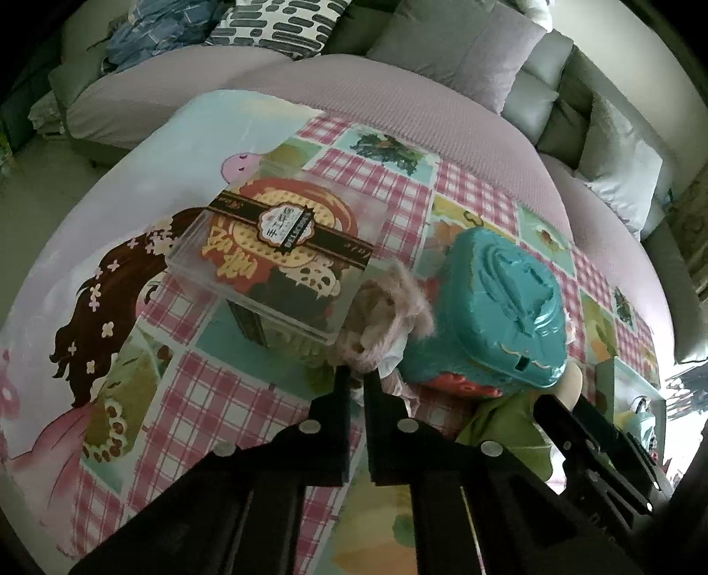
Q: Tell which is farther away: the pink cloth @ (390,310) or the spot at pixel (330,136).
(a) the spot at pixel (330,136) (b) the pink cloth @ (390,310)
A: a
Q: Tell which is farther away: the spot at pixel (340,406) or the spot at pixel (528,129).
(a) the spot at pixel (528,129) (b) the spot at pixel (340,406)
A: a
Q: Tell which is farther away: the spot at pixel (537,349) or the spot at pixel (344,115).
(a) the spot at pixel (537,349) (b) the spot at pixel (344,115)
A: b
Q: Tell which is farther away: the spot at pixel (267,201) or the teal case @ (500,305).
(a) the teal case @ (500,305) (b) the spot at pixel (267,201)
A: b
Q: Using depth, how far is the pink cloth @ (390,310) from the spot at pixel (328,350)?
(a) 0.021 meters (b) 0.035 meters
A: b
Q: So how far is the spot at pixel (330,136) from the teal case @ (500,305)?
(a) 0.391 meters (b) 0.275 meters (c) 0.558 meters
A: b
